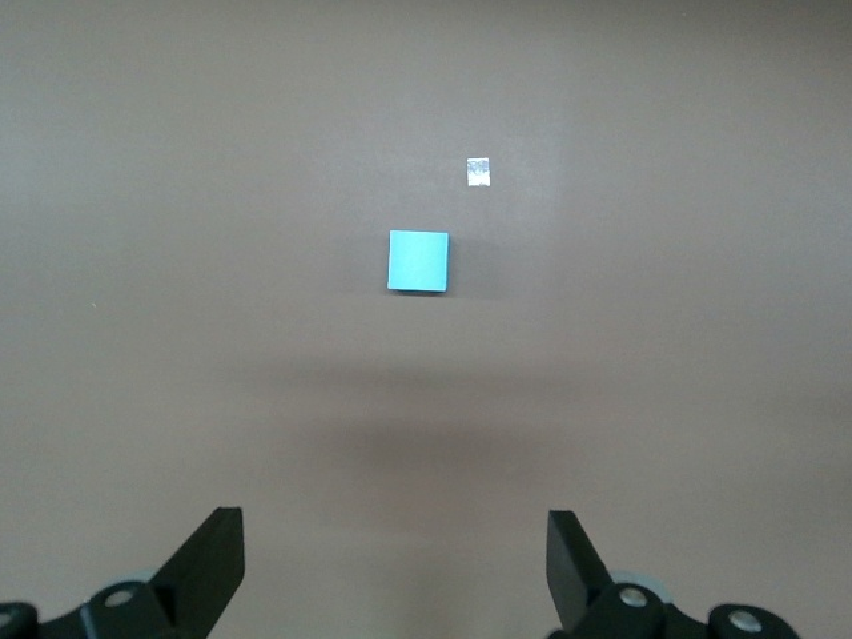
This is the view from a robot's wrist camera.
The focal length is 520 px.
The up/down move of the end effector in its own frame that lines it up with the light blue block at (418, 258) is 98mm up.
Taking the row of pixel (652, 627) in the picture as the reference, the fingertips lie above it.
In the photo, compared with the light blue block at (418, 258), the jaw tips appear lower.
